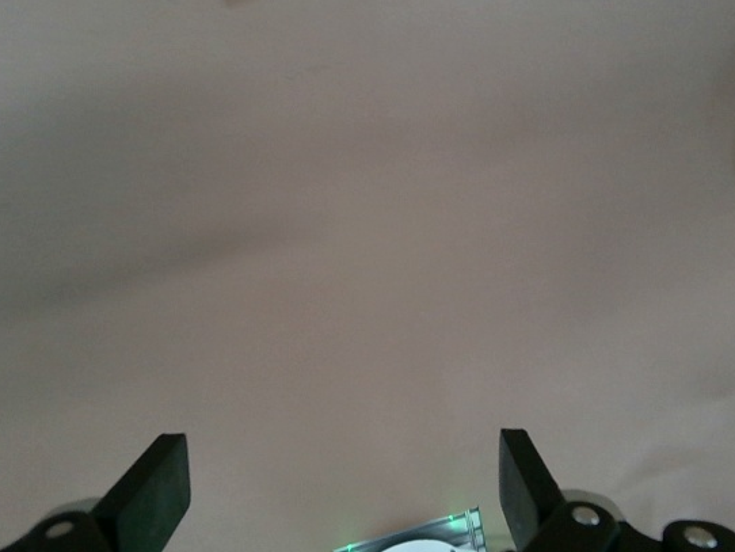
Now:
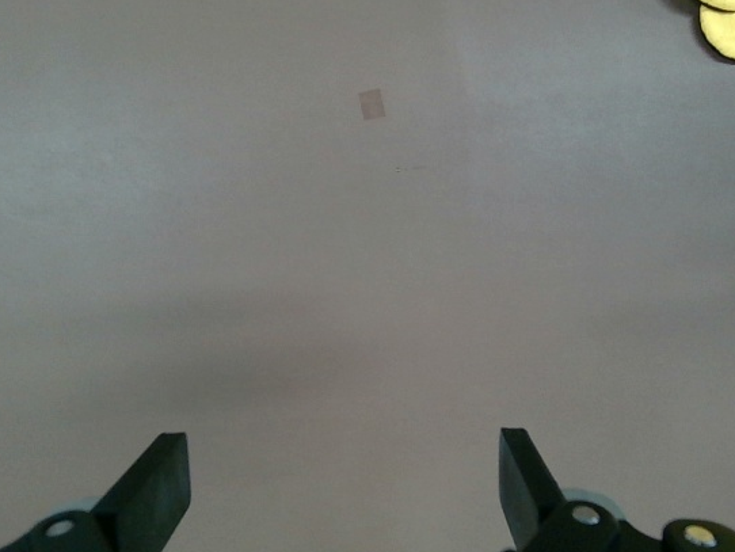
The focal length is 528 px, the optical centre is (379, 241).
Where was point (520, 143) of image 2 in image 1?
[448, 15]
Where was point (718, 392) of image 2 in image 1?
[668, 269]
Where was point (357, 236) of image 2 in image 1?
[251, 172]
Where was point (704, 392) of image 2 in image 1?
[655, 272]
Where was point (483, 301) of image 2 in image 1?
[419, 222]
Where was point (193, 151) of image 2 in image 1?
out of view
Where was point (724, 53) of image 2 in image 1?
out of view
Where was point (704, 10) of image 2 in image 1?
out of view
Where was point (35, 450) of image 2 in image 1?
out of view
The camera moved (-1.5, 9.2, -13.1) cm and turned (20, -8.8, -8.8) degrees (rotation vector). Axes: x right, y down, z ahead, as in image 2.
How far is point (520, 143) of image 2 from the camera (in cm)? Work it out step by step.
Same point in image 1: (448, 15)
Lens distortion: small
Without the rotation = (448, 15) rotated by (-20, 8.8, 8.8) degrees = (543, 226)
Disparity in y = 226 - 143 = 83 px
Pixels from centre = 226 - 241 = -15 px
Depth = (focal length × move down - pixels from centre × move ahead) / disparity = (528 × 9.2 - (-15) × (-13.1)) / 83 = (4857.6 - 196.5) / 83 = 4661.1 / 83 = 56.2 cm
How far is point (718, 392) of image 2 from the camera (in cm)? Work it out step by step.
Same point in image 1: (668, 269)
Lens distortion: small
Without the rotation = (668, 269) rotated by (-20, 8.8, 8.8) degrees = (799, 544)
Disparity in y = 544 - 392 = 152 px
Pixels from centre = 544 - 241 = 303 px
Depth = (focal length × move down - pixels from centre × move ahead) / disparity = (528 × 9.2 - 303 × (-13.1)) / 152 = (4857.6 - (-3969.3)) / 152 = 8826.9 / 152 = 58.1 cm
